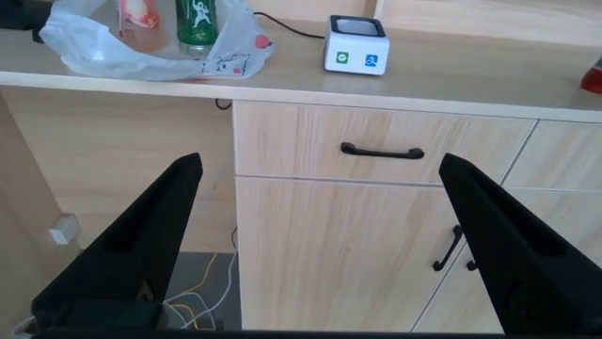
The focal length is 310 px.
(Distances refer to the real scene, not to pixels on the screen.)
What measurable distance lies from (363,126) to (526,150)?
0.28 m

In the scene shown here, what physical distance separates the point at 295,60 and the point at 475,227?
481mm

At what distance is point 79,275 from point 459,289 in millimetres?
842

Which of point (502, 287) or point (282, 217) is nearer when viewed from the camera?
point (502, 287)

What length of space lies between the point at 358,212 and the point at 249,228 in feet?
0.67

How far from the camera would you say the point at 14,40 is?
0.50 metres

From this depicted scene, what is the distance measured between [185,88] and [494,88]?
19.11 inches

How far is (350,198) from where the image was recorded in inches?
21.37

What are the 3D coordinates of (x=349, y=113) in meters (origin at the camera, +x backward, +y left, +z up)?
(-0.442, -0.070, 0.089)

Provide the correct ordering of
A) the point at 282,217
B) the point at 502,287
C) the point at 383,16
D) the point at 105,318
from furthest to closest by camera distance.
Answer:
1. the point at 383,16
2. the point at 282,217
3. the point at 502,287
4. the point at 105,318

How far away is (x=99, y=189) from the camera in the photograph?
1.12 metres

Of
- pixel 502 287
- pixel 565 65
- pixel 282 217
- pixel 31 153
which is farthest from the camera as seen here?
pixel 31 153

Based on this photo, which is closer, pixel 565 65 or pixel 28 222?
pixel 565 65

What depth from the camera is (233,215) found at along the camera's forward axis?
120.2 cm

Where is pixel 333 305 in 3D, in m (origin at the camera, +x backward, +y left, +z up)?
(-0.747, -0.079, -0.318)

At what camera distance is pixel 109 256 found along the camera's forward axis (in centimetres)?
7.5

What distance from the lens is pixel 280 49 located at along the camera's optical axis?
0.58 m

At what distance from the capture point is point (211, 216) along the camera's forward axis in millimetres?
1213

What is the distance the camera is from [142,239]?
82 millimetres

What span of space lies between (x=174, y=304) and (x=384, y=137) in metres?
1.04

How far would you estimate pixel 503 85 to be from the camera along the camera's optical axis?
519mm

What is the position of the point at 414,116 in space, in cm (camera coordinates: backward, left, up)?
(-45.0, -16.7, 8.7)

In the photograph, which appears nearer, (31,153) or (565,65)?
(565,65)
